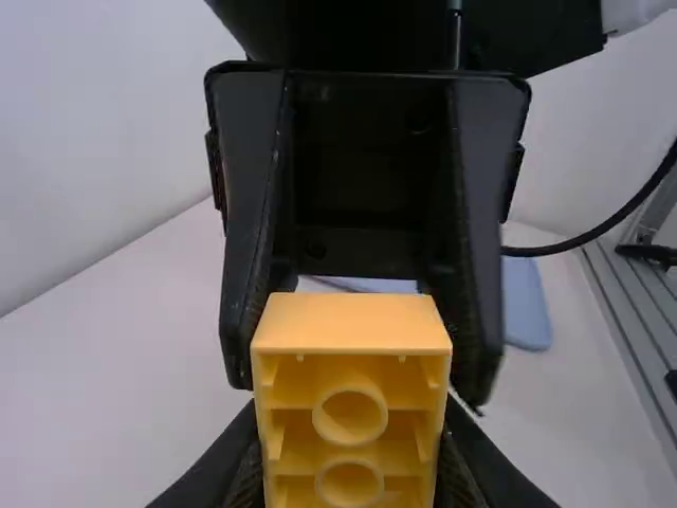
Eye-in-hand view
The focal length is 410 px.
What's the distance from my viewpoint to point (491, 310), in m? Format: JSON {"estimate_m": 0.070}
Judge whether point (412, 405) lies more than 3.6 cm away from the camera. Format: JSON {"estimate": true}
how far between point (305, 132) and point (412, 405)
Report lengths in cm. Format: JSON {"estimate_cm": 8.4}
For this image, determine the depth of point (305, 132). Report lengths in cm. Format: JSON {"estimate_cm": 12.3}
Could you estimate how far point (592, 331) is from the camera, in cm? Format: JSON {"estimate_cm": 59.4}
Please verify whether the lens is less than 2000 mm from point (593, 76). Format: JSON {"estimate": true}
